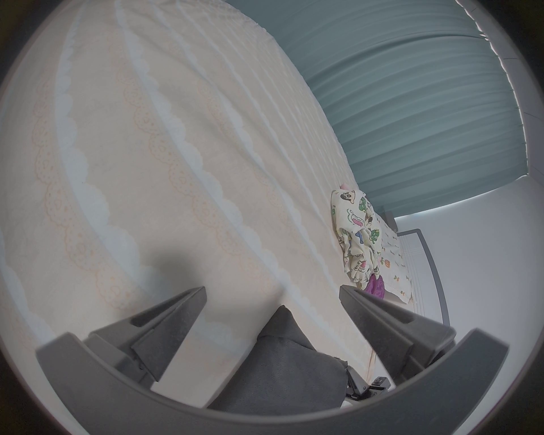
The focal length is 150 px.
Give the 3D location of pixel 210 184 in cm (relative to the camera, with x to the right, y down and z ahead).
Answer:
(-4.8, -2.6, 11.1)

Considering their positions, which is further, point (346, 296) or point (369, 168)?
point (369, 168)

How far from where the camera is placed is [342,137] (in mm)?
1211

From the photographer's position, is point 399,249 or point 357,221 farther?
point 399,249

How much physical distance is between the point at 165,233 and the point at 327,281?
24.1 centimetres

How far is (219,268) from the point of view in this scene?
0.101 m

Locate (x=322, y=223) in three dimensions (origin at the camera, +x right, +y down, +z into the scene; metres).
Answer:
(0.095, 0.012, 0.261)

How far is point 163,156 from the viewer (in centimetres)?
8.5

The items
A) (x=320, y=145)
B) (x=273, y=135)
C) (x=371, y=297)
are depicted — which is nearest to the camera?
(x=371, y=297)

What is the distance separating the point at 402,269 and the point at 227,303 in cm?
104.8

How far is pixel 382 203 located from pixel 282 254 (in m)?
1.705

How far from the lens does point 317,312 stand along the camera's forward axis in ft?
0.609

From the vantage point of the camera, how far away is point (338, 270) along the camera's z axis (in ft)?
0.915

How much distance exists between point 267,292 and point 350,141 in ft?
5.014

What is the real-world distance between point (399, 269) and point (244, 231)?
0.995 metres

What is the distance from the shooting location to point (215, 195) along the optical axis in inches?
4.40

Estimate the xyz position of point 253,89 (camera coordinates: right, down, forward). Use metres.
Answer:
(-0.030, -0.216, 0.198)

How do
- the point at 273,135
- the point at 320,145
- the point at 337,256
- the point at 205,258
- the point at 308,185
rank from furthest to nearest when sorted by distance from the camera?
1. the point at 320,145
2. the point at 337,256
3. the point at 308,185
4. the point at 273,135
5. the point at 205,258

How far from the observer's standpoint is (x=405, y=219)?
3.926 ft

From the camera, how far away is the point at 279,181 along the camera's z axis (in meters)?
0.186

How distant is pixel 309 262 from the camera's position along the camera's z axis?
0.196m

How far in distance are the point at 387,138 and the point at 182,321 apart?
5.378 feet
